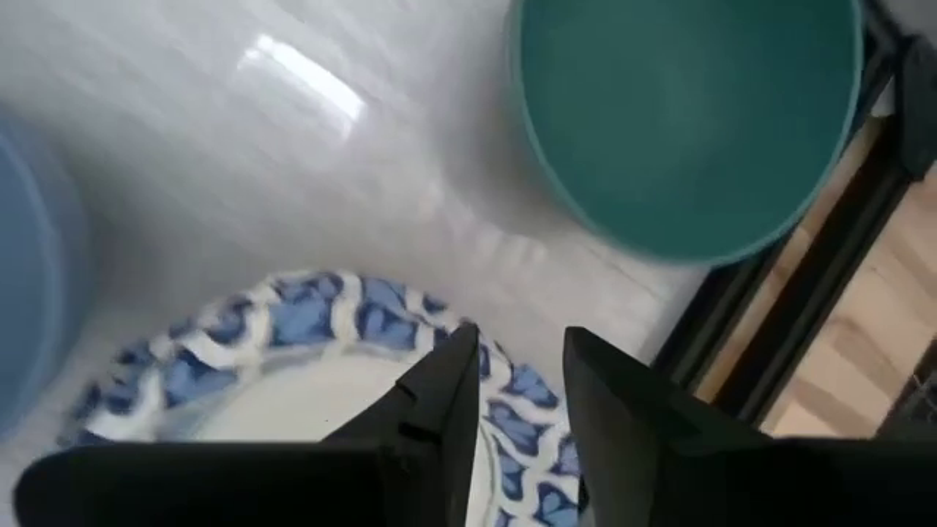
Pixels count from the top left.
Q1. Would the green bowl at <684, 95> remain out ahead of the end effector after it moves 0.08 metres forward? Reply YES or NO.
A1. YES.

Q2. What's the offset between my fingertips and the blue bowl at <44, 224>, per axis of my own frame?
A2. Left by 0.119 metres; up by 0.023 metres; forward by 0.020 metres.

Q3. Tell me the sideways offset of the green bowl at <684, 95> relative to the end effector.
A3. Right by 0.092 metres.

